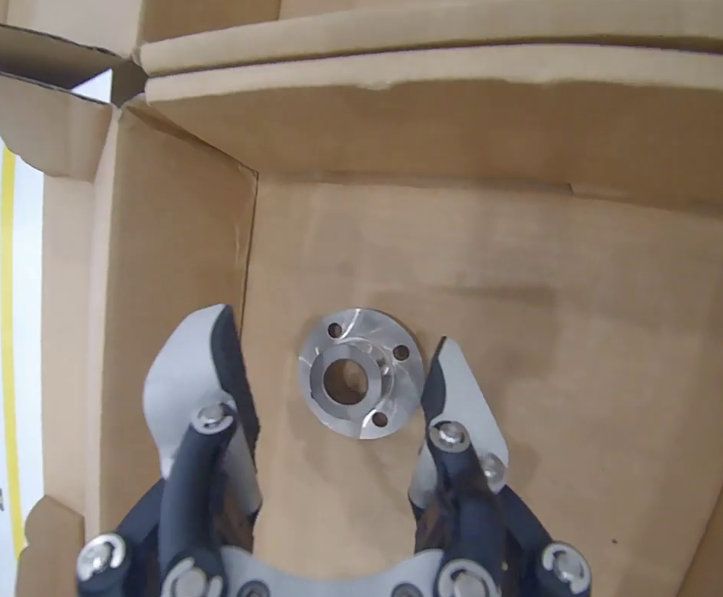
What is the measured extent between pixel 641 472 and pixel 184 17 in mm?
226

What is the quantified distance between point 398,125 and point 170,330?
0.114 metres

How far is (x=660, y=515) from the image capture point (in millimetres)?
122

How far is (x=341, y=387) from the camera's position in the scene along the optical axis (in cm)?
14.9

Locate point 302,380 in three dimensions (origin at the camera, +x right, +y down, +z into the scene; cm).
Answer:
(-2.6, 3.7, 16.0)

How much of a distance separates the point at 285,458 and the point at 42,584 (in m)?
0.231

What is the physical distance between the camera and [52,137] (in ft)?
0.544

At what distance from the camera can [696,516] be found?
0.119 m

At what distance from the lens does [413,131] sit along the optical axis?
111 mm

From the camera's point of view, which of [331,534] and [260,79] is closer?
[260,79]

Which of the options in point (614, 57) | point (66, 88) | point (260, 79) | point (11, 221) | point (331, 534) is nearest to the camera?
point (614, 57)

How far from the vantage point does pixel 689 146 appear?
9.0 cm

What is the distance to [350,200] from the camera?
160 mm

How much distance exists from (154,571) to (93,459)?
9.9 centimetres

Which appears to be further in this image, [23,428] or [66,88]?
[23,428]

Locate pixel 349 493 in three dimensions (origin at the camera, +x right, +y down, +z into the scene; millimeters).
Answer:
(-5, 91, 160)

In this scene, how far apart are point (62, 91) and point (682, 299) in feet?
0.709

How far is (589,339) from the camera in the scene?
0.132 meters

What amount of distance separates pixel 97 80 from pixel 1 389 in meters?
1.955

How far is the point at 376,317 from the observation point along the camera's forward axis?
0.497 ft

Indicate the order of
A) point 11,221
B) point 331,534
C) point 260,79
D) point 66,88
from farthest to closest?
point 11,221, point 331,534, point 66,88, point 260,79

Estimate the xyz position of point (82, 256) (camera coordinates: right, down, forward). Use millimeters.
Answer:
(-226, -36, 278)

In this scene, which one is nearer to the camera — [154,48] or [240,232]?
[154,48]
